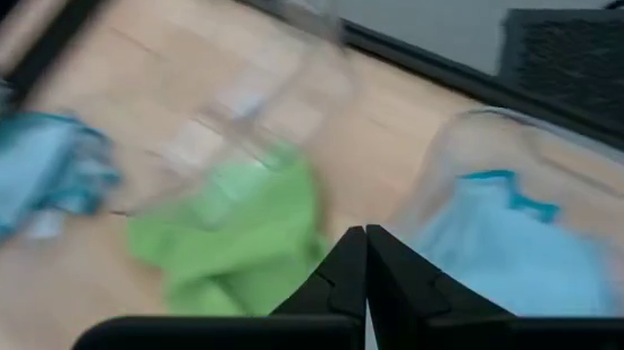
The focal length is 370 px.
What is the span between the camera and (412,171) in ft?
1.123

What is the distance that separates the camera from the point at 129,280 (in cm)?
41.7

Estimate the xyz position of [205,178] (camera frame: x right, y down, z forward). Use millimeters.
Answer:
(-121, 4, 425)

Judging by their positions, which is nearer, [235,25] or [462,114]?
[462,114]

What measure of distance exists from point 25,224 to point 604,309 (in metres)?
0.630

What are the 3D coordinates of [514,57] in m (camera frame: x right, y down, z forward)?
(0.193, -0.112, 0.341)

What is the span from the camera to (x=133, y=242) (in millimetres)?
414

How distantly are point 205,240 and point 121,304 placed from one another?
0.135 meters

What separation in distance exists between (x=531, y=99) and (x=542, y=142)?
42 millimetres

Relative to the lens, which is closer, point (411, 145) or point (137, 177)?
point (411, 145)

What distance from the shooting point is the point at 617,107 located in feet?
0.966

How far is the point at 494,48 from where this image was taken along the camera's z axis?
1.150 feet

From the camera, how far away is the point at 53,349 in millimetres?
421

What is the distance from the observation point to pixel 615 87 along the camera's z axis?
0.985ft

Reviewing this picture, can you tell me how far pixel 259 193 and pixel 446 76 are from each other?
219 mm

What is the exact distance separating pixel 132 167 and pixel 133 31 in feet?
0.757

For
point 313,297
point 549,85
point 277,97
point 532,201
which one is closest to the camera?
point 313,297

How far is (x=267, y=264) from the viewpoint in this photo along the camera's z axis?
1.082ft

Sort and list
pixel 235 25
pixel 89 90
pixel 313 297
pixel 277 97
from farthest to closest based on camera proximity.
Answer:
pixel 89 90 > pixel 235 25 > pixel 277 97 > pixel 313 297

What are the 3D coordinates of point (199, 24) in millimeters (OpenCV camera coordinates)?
(-156, -210, 519)

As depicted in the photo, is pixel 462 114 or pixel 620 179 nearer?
pixel 620 179

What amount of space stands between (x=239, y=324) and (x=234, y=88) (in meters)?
0.446

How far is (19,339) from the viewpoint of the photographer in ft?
1.452
